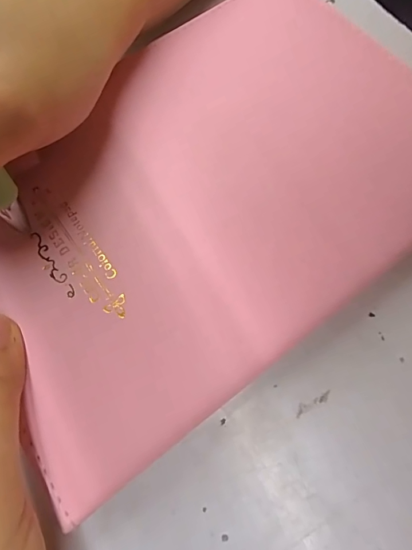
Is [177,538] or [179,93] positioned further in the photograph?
[179,93]

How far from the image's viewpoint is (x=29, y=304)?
130mm

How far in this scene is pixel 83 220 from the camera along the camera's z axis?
0.455 ft

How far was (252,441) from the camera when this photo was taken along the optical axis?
148 mm

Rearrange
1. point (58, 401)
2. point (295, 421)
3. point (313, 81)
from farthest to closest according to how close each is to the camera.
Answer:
point (313, 81)
point (295, 421)
point (58, 401)

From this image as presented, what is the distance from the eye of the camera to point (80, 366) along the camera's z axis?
5.03 inches

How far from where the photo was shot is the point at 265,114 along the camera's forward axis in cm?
16.8

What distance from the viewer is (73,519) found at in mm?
118

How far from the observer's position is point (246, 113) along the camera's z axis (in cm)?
16.8

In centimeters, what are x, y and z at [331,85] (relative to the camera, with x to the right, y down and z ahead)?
(5.8, -8.9, 17.1)

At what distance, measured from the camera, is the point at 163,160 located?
150mm

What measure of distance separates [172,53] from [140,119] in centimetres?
4.1

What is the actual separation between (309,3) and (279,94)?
5.3 cm

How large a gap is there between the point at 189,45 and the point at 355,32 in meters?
0.078

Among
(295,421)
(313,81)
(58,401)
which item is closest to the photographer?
(58,401)

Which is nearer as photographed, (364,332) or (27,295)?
(27,295)

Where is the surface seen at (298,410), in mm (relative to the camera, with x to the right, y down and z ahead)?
(33, 48, 151)

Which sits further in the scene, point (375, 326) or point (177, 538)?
point (375, 326)

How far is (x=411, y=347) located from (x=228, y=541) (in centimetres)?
9.5

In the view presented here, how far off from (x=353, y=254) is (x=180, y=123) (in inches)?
3.46

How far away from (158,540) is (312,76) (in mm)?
198

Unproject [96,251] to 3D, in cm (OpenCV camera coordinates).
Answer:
(-4.1, -1.0, 13.6)

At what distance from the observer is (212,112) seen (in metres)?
0.164
